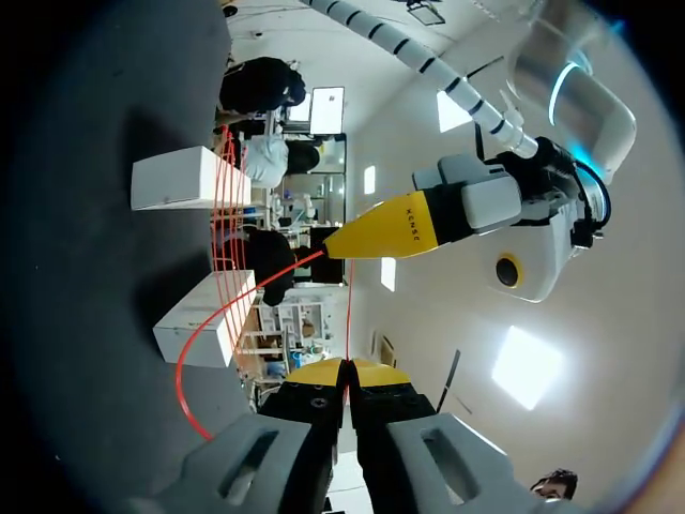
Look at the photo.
Query: am i right that the spot at pixel (446, 246) is further from camera than the spot at pixel (469, 186)
(1) Yes
(2) No
Result: 1
Query: depth from camera for the spot at pixel (399, 90)
(1) 10 ft
(2) 19 ft
Result: 1
Query: What's the spatial distance between the spot at pixel (459, 149) and the spot at pixel (453, 389)?
(1) 9 ft
(2) 6 ft
(3) 3 ft
(4) 4 ft
Result: 1
Query: Are the camera and the spot at pixel (453, 389) separated by more than 3 ft?
(1) Yes
(2) No
Result: 1
Query: Going by depth from the camera, is the spot at pixel (416, 117) the nearer one relative to the spot at pixel (459, 149)?
(1) No
(2) Yes
Result: 1
Query: What's the distance from my viewpoint to the spot at pixel (485, 156)?
(1) 3 ft
(2) 6 ft
Result: 2
